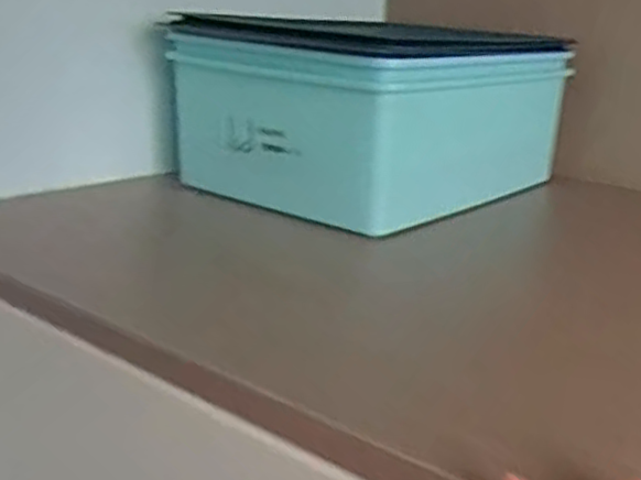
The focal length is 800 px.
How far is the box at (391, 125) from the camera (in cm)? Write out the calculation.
Edges: (175, 119), (557, 140)
Actual size ≈ 33.2 cm
Size in the image = √((557 - 175)² + (140 - 119)²) = 383 px
Distance from the camera = focal length × actual size / size in the image = 800 × 33.2 / 383 = 69.3 cm
